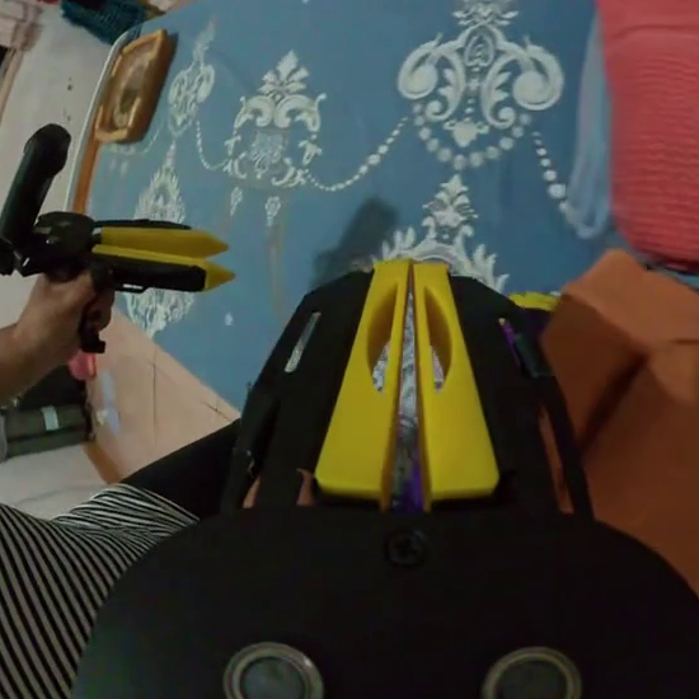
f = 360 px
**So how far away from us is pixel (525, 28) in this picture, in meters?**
0.508

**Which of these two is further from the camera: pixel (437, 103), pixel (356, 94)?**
pixel (356, 94)

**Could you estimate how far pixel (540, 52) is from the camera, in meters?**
0.508

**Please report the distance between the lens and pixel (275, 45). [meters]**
0.903

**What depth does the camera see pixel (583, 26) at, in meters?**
0.435

